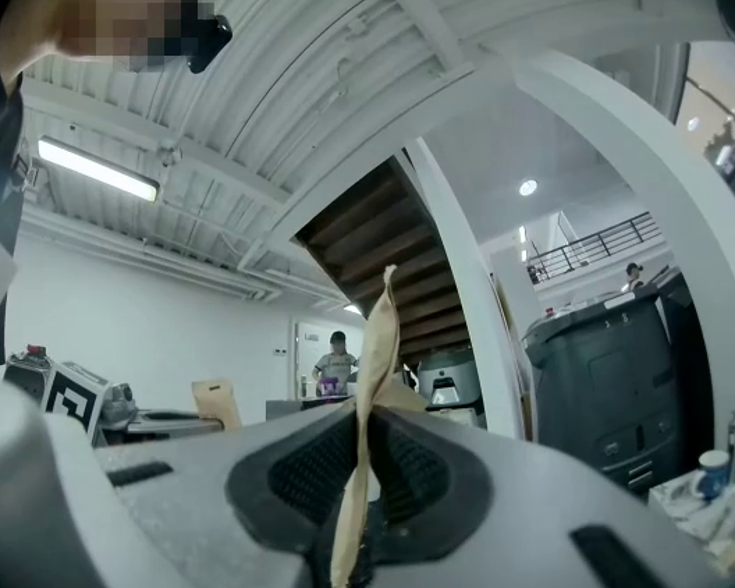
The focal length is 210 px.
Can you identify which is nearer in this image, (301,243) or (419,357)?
(301,243)

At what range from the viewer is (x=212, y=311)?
241.0 centimetres

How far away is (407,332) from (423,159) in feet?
6.576

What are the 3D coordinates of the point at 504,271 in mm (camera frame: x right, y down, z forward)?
(1246, -219, 1712)

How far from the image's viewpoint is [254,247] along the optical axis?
196.5cm

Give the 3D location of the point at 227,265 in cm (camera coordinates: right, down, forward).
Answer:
(-189.3, -40.1, 255.2)

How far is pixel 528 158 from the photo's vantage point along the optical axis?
3468 millimetres

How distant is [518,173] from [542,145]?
0.836m

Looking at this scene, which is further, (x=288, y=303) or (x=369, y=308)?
(x=288, y=303)

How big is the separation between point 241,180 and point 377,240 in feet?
4.283

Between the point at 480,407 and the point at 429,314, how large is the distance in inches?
47.78

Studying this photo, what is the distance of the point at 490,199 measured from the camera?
4632 mm

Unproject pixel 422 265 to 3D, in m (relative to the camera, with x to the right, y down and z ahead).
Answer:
(0.528, -0.278, 1.983)

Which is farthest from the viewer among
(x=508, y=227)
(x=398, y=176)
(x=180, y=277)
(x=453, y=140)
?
(x=508, y=227)

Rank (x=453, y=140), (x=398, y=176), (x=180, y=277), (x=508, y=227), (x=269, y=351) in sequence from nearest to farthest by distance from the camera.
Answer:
1. (x=398, y=176)
2. (x=180, y=277)
3. (x=269, y=351)
4. (x=453, y=140)
5. (x=508, y=227)

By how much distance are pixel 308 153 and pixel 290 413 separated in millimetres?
1894

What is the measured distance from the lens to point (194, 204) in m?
1.639

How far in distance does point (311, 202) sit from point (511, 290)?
1862mm

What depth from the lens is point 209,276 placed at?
85.67 inches

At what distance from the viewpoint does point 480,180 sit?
409.3 centimetres

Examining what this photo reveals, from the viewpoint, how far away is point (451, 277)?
78.34 inches

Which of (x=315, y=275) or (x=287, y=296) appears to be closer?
(x=315, y=275)

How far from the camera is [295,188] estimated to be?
177.8 centimetres
